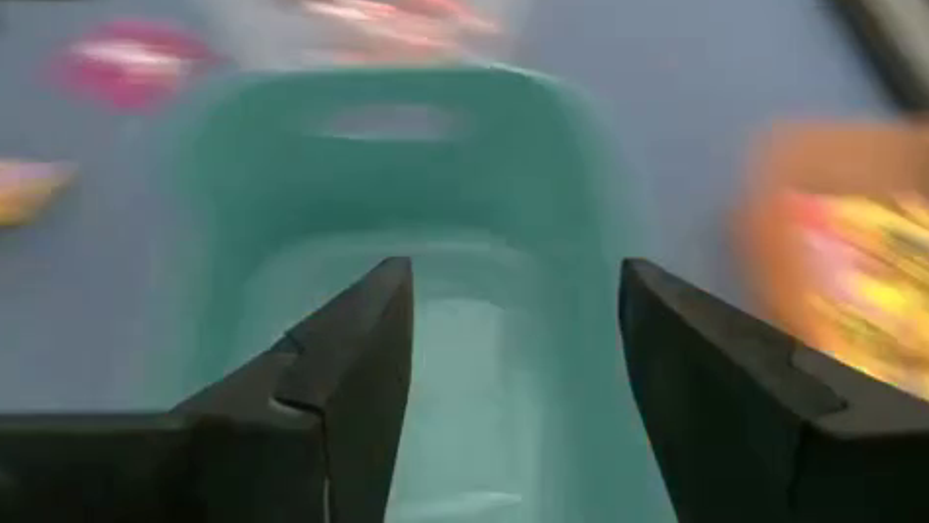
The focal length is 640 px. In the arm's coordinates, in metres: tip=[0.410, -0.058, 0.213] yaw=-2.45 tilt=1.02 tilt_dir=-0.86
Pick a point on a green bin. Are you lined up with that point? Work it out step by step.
Green bin: at (355, 167)
Where the gripper would land if lowered vertically: (498, 513)
Error right in the picture ~ -0.066 m
Error up in the picture ~ 0.139 m
Picture right, in the arm's axes = (cos(yaw), sin(yaw)) = (cos(-2.45), sin(-2.45)) = (-0.770, -0.638)
Picture up, in the arm's axes = (-sin(yaw), cos(yaw)) = (0.638, -0.770)
Move = error right * picture right + error up * picture up = -0.066 * (-0.770, -0.638) + 0.139 * (0.638, -0.770) = (0.140, -0.065) m
New position = tip + move = (0.410, -0.058) + (0.140, -0.065) = (0.550, -0.123) m
Distance to move = sqrt(0.140**2 + (-0.065)**2) = 0.154 m
Lined up (within 0.02 m)? 0.154 >= 0.02, so no
